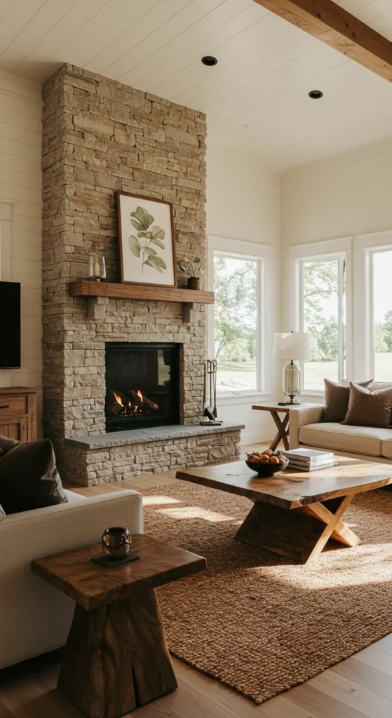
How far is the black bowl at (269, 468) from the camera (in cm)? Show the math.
Edge pixels: (246, 464), (288, 464)
Physical span ≈ 23.4 cm
Span in the image = 288 - 246 = 42 px
Focal length ≈ 580 px
Distance = focal length × physical span / span in the image = 580 × 23.4 / 42 = 323.1 cm
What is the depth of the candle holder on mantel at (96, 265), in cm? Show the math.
Edge pixels: (98, 252), (98, 280)
Physical span ≈ 23.6 cm
Span in the image = 280 - 252 = 28 px
Distance = focal length × physical span / span in the image = 580 × 23.6 / 28 = 488.9 cm
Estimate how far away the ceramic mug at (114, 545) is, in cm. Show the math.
Edge pixels: (115, 527), (115, 560)
Physical span ≈ 10.8 cm
Span in the image = 560 - 527 = 33 px
Distance = focal length × physical span / span in the image = 580 × 10.8 / 33 = 189.8 cm
